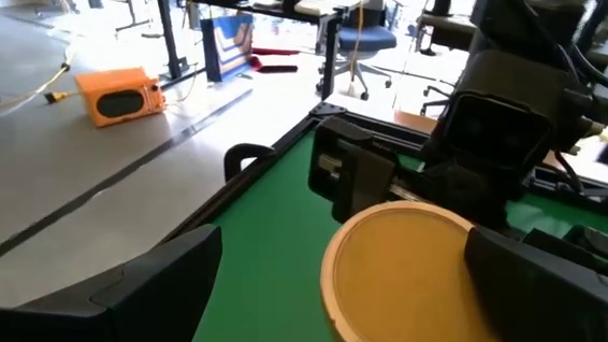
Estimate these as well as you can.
What is the depth value of the lid located at 407,270 (m)? Tell me briefly. Answer: 0.100m or so.
how far away is pixel 458,174 from the camera in this shot
Answer in m. Tell me briefly. Answer: Close to 0.186m.
Tell me which of pixel 254,4 and pixel 551,86 is more distant from the lens. Tell me briefly. Answer: Pixel 254,4 is further away.
When you look at this picture and think about how far things are from the camera, which would you say is nearer, pixel 396,142 or pixel 112,47? Tell me briefly. Answer: It's pixel 396,142.
distance camera pixel 246,23
Answer in m. Tell me briefly. Answer: Roughly 3.096m from the viewpoint.
what is distance of pixel 240,157 to the camera
Answer in m. Tell me briefly. Answer: Pixel 240,157 sits about 0.556m away.
Please determine how far apart the lid located at 407,270 and pixel 396,142 are. Answer in m. Tell me briefly. Answer: Close to 0.554m.
